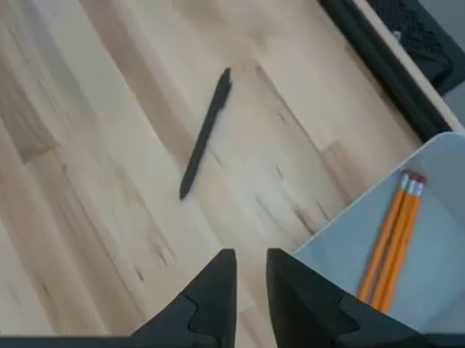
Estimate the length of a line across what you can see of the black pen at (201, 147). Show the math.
Physical size ≈ 14.2 cm
Opposite edges: (183, 197), (230, 70)
Size in pixels = √((230 − 183)² + (197 − 70)²) = 135 px
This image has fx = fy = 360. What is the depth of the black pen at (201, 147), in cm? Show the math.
Depth = focal length × physical size / size in pixels = 360 × 14.2 / 135 = 37.9 cm
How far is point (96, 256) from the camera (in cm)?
34.0
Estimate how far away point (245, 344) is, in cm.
32.3
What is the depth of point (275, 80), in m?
0.37
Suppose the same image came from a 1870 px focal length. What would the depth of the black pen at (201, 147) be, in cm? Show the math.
Depth = focal length × physical size / size in pixels = 1870 × 14.2 / 135 = 196.7 cm
